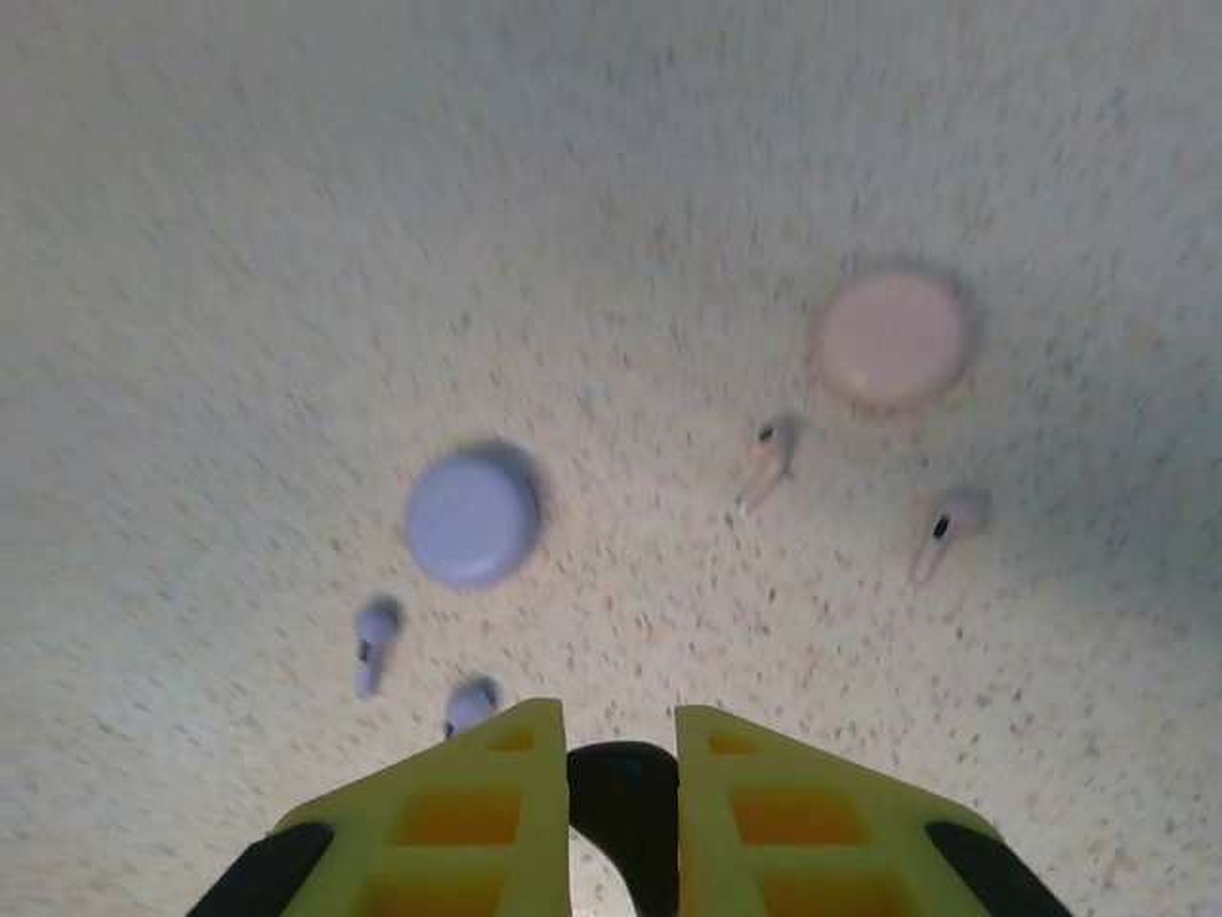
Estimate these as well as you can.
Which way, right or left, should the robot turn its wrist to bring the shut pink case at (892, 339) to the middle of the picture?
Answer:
Right
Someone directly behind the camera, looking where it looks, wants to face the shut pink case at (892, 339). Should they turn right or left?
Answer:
Right
